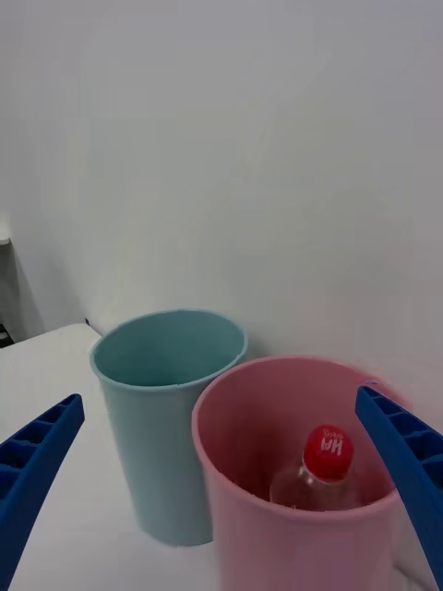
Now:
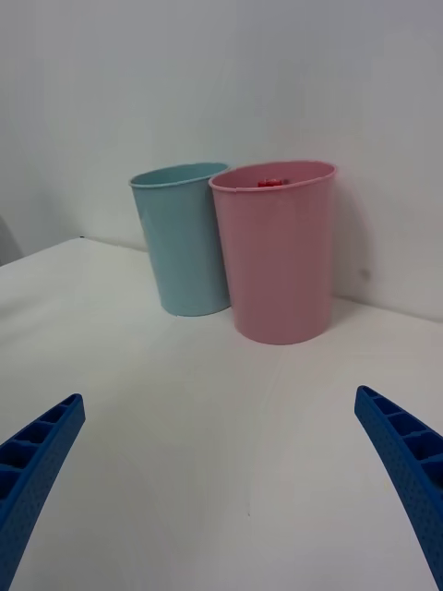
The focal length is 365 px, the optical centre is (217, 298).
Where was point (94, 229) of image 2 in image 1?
[98, 320]
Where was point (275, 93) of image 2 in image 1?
[326, 257]
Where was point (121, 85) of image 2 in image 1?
[130, 183]
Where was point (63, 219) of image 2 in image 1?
[70, 297]
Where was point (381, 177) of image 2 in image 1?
out of view
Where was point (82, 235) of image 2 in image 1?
[86, 318]
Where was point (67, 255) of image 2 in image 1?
[59, 352]
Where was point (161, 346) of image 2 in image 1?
out of view
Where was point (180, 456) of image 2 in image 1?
out of view
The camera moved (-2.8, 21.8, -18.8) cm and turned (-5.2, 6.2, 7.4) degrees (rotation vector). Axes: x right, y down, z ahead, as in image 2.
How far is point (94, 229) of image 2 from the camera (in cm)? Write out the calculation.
Match in image 1: (98, 320)
Lens distortion: small
Corrected for the turn = (98, 320) rotated by (5.2, -6.2, -7.4) degrees = (55, 305)
Disparity in y = 305 - 229 = 76 px
Pixels from centre = 305 - 298 = 7 px
Depth = (focal length * move down - pixels from centre * move ahead) / disparity = (365 * 21.8 - 7 * (-18.8)) / 76 = (7957 - (-131.6)) / 76 = 8088.6 / 76 = 106.4 cm
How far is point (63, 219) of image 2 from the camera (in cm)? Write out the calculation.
Match in image 1: (70, 297)
Lens distortion: small
Corrected for the turn = (70, 297) rotated by (5.2, -6.2, -7.4) degrees = (21, 286)
Disparity in y = 286 - 219 = 67 px
Pixels from centre = 286 - 298 = -12 px
Depth = (focal length * move down - pixels from centre * move ahead) / disparity = (365 * 21.8 - (-12) * (-18.8)) / 67 = (7957 - 225.6) / 67 = 7731.4 / 67 = 115.4 cm
